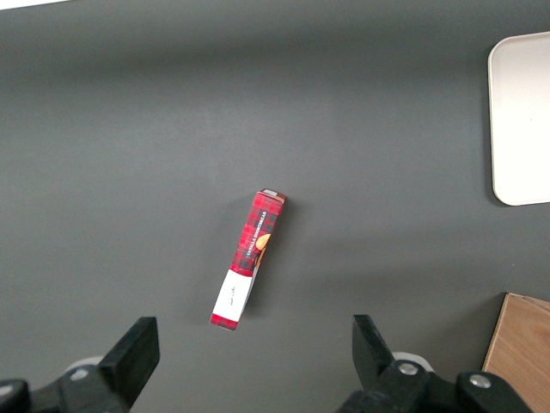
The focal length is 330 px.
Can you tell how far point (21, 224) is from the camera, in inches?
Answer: About 22.8 in from the camera.
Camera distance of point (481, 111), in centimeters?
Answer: Maybe 53.2 cm.
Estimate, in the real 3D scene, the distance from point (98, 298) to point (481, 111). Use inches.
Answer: Looks like 28.4 in.
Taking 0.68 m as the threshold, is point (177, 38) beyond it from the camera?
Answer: no
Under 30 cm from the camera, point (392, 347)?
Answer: no
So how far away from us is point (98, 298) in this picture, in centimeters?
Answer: 59.1 cm from the camera.
